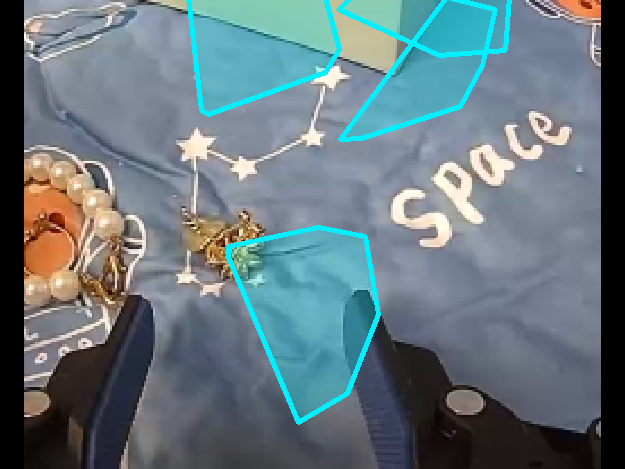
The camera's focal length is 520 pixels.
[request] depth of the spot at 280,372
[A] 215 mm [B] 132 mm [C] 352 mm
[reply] B
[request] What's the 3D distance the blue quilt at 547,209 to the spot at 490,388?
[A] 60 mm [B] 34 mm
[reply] A
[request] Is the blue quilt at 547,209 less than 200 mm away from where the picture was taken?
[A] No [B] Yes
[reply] B
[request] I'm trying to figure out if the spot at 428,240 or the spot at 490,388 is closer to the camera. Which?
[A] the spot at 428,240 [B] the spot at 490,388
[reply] B
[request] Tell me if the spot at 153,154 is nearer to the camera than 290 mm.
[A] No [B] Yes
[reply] B
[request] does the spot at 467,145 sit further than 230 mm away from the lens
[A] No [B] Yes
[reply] A
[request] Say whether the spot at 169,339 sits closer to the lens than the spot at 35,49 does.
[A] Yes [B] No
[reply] A
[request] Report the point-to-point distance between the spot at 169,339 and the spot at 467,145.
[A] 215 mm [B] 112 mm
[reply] B
